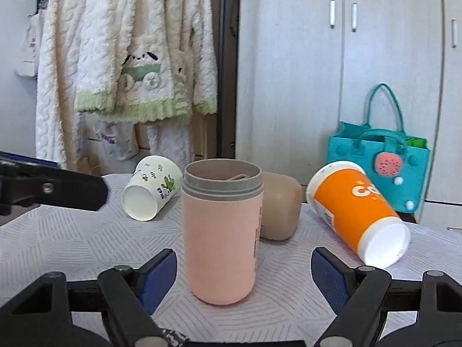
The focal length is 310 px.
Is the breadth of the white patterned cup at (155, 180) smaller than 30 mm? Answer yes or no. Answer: No
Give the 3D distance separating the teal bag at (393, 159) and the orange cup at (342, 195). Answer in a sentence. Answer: A straight line from the teal bag at (393, 159) to the orange cup at (342, 195) would be 509 mm long.
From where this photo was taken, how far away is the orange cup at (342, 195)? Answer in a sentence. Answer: In this image, the depth of the orange cup at (342, 195) is roughly 348 mm.
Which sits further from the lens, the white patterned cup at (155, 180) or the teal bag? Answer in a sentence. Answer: Of the teal bag and the white patterned cup at (155, 180), the more distant from the viewpoint is the teal bag.
